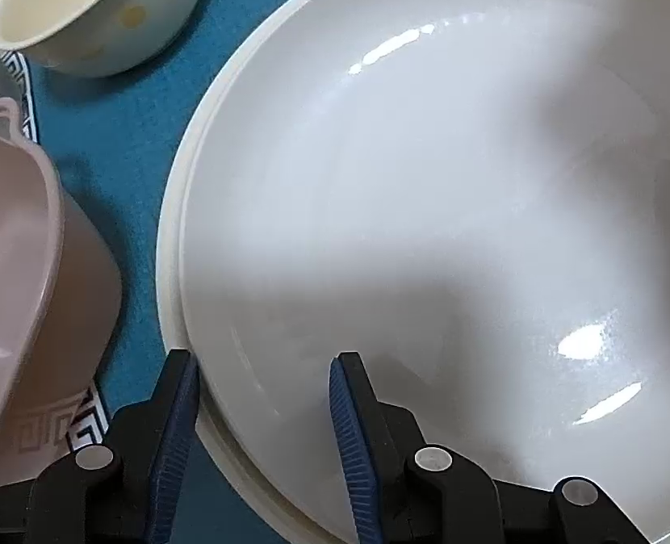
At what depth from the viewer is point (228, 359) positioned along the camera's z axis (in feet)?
0.412

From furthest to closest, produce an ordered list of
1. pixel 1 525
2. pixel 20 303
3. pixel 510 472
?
pixel 20 303 > pixel 510 472 > pixel 1 525

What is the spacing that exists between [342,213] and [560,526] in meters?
0.111

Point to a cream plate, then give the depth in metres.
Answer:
(185, 182), 0.131 metres

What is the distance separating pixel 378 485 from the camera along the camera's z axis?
0.074m

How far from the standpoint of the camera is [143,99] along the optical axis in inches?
9.17

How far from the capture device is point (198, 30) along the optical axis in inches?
9.19

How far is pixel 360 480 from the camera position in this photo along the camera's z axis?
0.082 meters

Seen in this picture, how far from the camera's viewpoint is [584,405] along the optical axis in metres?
0.131

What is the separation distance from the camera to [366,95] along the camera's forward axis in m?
0.160

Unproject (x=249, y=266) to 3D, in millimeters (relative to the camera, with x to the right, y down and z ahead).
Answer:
(-24, -2, 140)

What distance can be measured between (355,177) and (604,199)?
0.083 meters

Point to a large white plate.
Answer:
[500,247]

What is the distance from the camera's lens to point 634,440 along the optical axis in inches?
4.78

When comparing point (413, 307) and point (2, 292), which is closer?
point (413, 307)

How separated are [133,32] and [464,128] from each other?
158mm

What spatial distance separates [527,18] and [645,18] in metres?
0.046

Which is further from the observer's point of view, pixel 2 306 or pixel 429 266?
pixel 2 306

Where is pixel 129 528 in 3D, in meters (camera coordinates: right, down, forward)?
(-0.029, 0.039, 0.063)
